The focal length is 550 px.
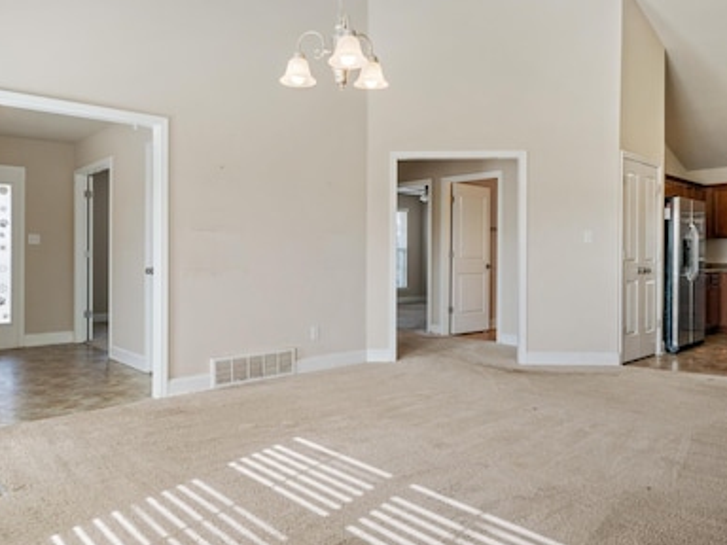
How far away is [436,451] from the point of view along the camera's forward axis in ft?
10.3

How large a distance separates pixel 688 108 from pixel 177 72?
6217 mm

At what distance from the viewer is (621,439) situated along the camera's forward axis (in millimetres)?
3348

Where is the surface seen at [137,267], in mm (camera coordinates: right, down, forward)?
(-2284, -57, 5568)

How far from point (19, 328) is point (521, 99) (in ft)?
20.9

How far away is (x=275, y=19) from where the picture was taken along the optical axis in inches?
190

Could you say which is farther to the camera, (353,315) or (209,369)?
(353,315)

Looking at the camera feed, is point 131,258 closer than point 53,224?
Yes

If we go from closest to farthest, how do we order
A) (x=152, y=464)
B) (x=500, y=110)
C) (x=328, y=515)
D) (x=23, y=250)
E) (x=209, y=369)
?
(x=328, y=515), (x=152, y=464), (x=209, y=369), (x=500, y=110), (x=23, y=250)

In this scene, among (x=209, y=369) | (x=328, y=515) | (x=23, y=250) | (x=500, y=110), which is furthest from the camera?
(x=23, y=250)

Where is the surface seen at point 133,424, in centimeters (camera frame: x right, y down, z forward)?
(-151, 99, 365)

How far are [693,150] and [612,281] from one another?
13.0 feet

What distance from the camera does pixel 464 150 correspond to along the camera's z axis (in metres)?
5.48

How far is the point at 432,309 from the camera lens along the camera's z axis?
764 centimetres

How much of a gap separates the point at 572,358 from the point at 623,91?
2.63 m

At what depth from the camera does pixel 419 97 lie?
18.1ft

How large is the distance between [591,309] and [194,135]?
403 cm

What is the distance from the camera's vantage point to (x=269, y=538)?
223 centimetres

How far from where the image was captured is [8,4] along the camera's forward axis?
11.5 ft

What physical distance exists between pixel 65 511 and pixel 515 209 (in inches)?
223

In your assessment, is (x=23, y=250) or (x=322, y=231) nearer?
(x=322, y=231)

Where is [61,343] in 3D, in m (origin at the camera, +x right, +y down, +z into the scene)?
(-3.80, 0.88, 6.97)

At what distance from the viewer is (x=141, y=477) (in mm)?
2806
